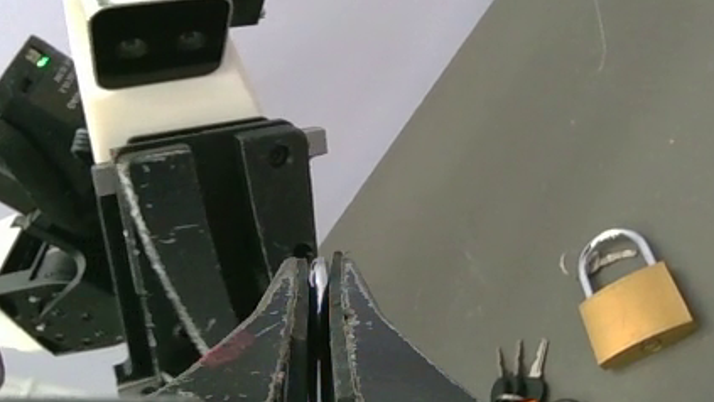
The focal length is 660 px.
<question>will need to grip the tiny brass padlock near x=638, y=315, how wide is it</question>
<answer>0.063m.</answer>
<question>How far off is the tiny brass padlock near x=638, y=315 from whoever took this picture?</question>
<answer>0.427m.</answer>
